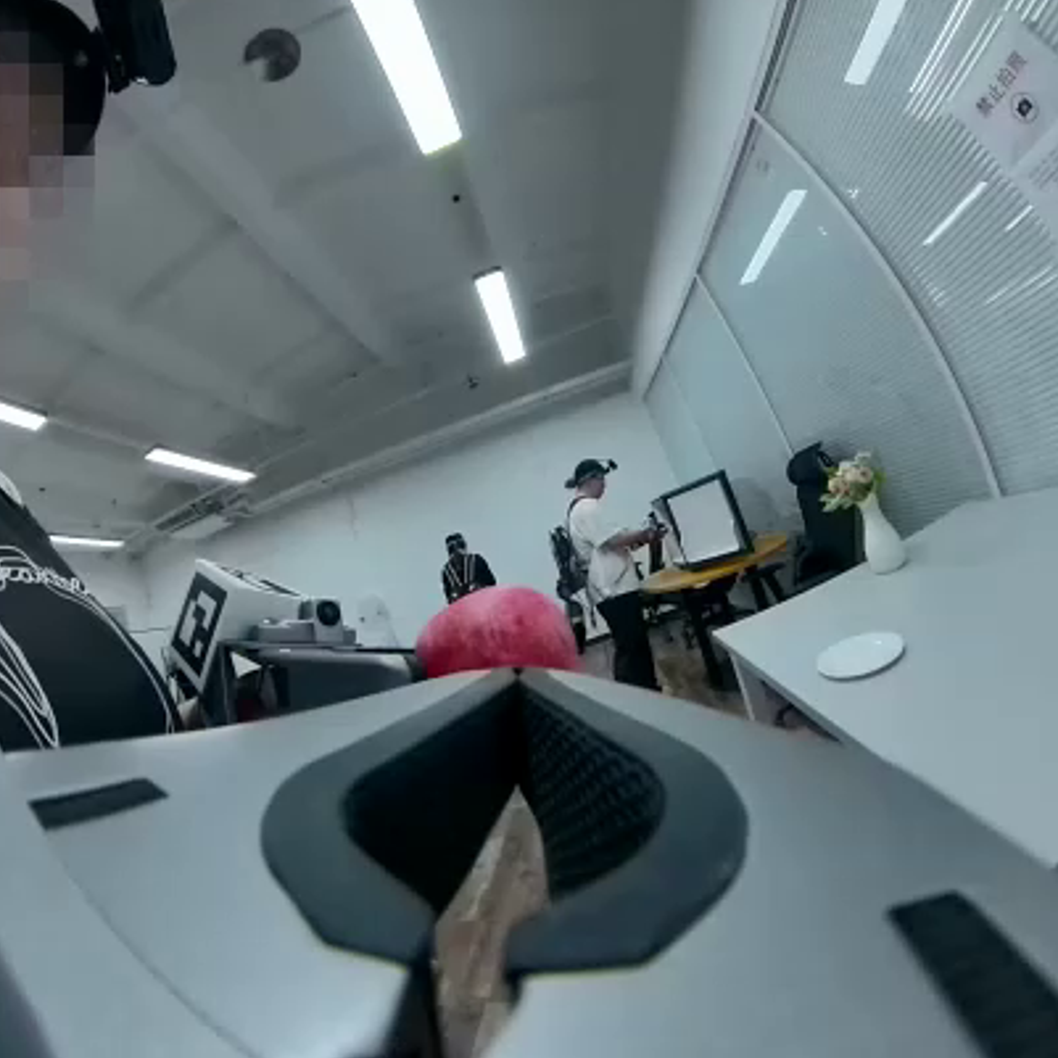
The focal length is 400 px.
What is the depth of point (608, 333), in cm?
445.0
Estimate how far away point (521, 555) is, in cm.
440.8
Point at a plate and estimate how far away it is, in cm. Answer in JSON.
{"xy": [856, 653], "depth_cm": 55.2}
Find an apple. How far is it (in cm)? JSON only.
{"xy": [497, 637], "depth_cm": 15.0}
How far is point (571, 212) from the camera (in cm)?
302.1
